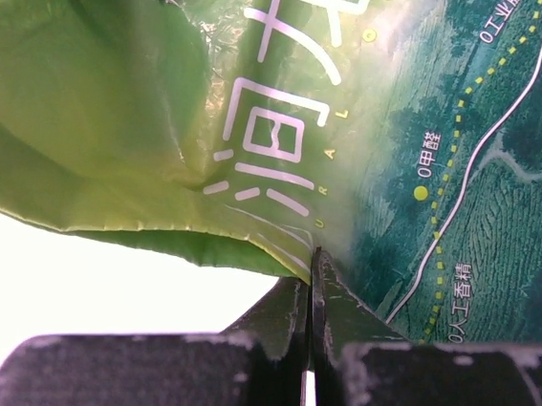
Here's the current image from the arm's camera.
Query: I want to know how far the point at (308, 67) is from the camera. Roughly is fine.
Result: Roughly 14 cm.
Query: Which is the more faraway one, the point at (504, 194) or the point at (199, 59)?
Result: The point at (199, 59).
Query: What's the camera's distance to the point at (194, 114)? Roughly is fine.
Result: Roughly 15 cm.
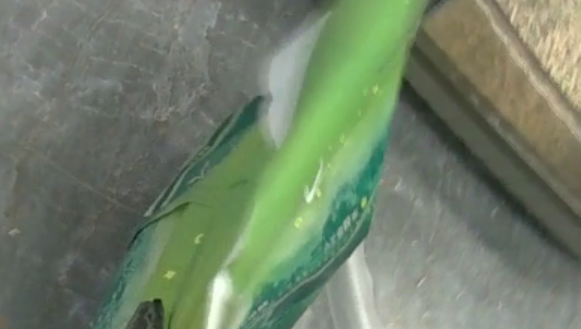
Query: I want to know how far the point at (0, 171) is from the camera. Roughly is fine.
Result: Roughly 38 cm.
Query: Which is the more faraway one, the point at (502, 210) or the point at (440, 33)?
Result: The point at (502, 210).
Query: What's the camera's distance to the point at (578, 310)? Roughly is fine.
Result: Roughly 46 cm.
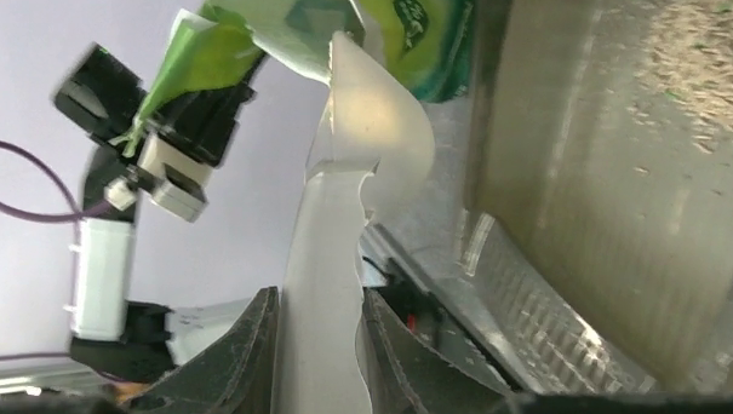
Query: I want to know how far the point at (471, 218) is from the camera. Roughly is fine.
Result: Roughly 40 cm.
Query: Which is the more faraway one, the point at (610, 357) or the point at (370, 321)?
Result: The point at (610, 357).
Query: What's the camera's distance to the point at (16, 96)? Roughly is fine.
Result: Roughly 81 cm.
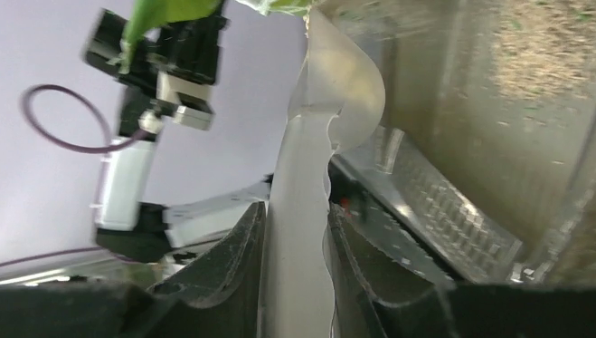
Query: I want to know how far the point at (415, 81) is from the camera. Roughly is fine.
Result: Roughly 40 cm.
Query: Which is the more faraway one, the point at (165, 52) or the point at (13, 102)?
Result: The point at (13, 102).
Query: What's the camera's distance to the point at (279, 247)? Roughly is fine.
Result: Roughly 13 cm.
